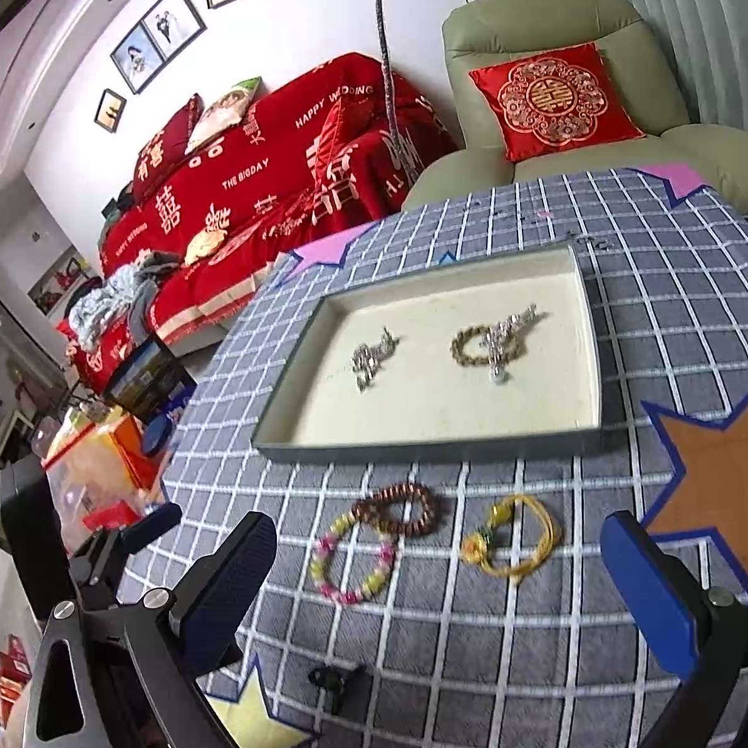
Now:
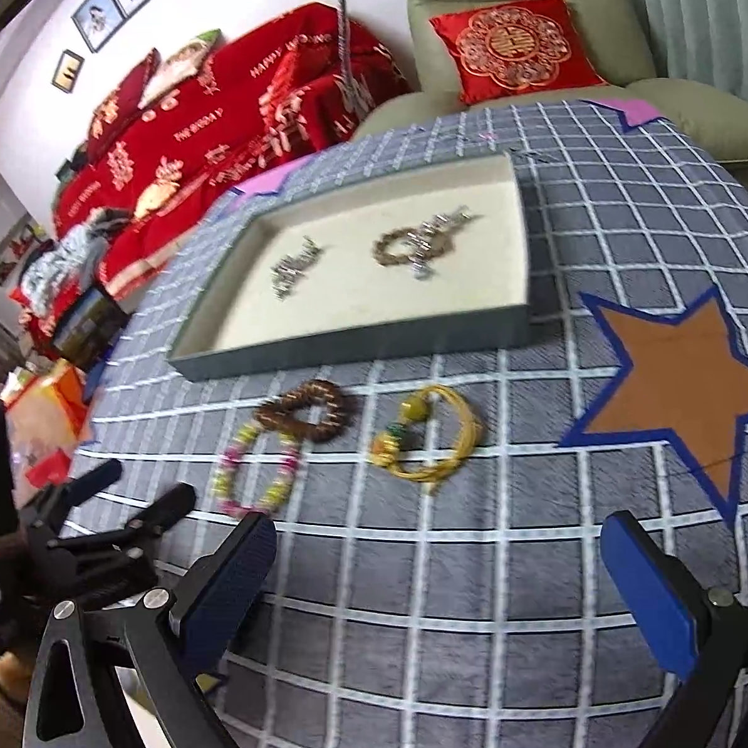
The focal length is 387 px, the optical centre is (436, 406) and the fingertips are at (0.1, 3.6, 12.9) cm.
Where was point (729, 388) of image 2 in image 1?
out of view
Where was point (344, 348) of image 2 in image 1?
[431, 451]
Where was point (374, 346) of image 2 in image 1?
[460, 449]
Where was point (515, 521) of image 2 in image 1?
[585, 608]
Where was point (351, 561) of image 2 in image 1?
[446, 641]
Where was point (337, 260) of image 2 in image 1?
[414, 354]
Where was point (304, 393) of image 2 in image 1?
[397, 491]
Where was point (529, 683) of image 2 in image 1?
[590, 734]
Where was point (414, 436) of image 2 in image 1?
[502, 536]
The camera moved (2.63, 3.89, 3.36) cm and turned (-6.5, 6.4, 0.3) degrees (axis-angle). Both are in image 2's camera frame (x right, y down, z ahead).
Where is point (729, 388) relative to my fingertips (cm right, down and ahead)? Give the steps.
In image 1: out of view, so can't triangulate
Depth ≈ 17.0 cm
Right of the camera ≈ 16.3 cm
Down from the camera ≈ -1.0 cm
Offset = (right, down, depth) − fingertips = (16.3, -1.0, 17.0) − (0.1, 3.6, 12.9) = (16.2, -4.6, 4.1) cm
Is that point where the fingertips would close? no
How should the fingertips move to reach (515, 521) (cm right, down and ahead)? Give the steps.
In image 1: (585, 608)
Lens distortion: too large to triangulate
Depth ≈ 17.1 cm
Right of the camera ≈ 3.7 cm
Down from the camera ≈ 5.3 cm
Offset = (right, down, depth) − fingertips = (3.7, 5.3, 17.1) − (0.1, 3.6, 12.9) = (3.6, 1.7, 4.2) cm
Is that point where the fingertips would close? no
